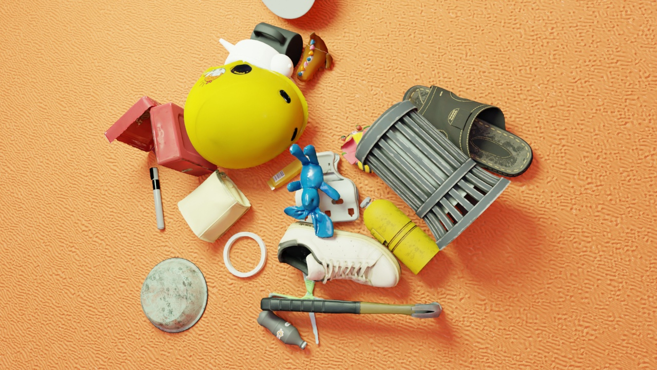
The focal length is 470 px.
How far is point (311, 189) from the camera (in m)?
0.85
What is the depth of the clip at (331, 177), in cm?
93.7
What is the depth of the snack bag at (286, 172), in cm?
97.7
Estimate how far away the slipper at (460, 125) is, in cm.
87.6
